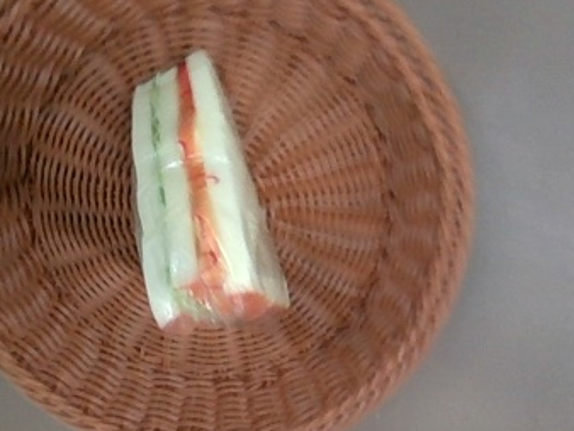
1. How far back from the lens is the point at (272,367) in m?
about 0.408 m
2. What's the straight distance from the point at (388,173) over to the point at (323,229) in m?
about 0.050 m
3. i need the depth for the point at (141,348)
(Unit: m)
about 0.410 m
